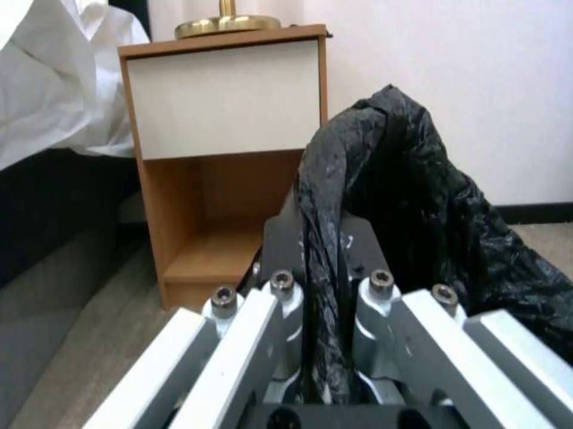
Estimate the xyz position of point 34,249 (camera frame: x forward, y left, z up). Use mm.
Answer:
(468, 404, -44)

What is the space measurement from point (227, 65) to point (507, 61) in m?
0.741

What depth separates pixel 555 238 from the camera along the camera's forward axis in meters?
0.803

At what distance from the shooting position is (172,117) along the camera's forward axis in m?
0.562

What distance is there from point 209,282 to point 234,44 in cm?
38.0

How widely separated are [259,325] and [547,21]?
101.2 centimetres

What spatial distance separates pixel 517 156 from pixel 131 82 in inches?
39.33

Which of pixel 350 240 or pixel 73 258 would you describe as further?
pixel 73 258

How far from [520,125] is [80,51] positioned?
101.9cm

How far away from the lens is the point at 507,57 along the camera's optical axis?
758 mm

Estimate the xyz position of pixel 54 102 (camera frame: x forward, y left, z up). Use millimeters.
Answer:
(403, 321, 117)

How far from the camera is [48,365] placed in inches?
22.07

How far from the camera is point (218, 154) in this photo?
0.576m

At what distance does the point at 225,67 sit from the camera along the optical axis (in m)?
0.530

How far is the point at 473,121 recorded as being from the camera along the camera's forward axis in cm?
81.0

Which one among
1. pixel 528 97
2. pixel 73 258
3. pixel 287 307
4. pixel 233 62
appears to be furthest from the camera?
pixel 528 97

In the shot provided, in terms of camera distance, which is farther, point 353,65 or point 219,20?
point 353,65

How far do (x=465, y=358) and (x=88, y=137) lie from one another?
24.88 inches

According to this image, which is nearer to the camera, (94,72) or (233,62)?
(94,72)

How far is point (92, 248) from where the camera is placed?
76.1 cm

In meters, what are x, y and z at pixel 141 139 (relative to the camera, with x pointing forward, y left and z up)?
(0.578, 0.284, 0.112)

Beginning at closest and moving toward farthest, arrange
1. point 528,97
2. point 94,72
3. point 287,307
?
1. point 287,307
2. point 94,72
3. point 528,97

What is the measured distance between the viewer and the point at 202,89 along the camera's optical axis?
1.783ft
